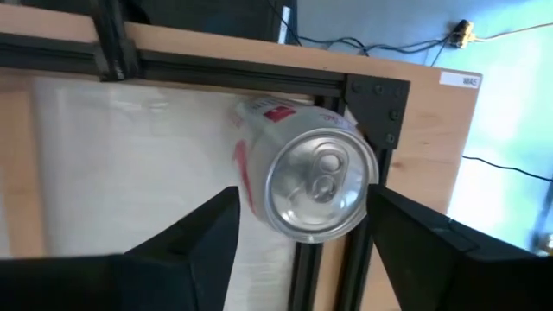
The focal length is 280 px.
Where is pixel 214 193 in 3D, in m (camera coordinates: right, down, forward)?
(-0.053, 0.031, 0.240)

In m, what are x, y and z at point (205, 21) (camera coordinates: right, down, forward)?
(-0.058, -0.109, 0.224)

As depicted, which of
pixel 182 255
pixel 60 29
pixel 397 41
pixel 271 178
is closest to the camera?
pixel 182 255

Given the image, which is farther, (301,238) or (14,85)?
(14,85)

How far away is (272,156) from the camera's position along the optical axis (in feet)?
0.406

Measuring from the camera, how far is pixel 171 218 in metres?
0.237

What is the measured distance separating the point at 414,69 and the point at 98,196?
0.308 meters

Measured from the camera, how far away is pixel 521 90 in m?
1.874

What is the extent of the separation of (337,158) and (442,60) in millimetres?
1935

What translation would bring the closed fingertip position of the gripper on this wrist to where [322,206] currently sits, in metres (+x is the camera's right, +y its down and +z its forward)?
(0.011, 0.005, 0.022)

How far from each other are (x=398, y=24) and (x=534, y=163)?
1.551 m

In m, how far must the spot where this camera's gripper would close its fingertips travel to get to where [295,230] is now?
0.025

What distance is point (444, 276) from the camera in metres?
0.060

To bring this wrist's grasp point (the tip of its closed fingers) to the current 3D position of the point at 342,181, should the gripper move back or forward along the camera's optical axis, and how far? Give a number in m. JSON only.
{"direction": "forward", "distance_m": 0.022}

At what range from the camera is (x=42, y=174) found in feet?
0.673

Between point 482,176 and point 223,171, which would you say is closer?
point 223,171

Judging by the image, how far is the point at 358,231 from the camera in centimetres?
28.3

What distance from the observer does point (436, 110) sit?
0.991ft

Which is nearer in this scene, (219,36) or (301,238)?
(301,238)

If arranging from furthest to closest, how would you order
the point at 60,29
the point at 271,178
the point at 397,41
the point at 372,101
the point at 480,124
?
the point at 480,124 > the point at 397,41 > the point at 372,101 > the point at 60,29 > the point at 271,178

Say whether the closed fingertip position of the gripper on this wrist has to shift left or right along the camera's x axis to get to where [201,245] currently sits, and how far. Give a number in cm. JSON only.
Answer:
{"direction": "left", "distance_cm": 2.9}

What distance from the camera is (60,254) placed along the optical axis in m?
0.223

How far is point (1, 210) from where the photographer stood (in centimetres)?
20.7

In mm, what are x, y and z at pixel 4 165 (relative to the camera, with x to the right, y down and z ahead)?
(-192, 6, 195)

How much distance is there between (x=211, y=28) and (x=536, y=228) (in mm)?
3038

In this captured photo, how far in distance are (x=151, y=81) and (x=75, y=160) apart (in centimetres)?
8.2
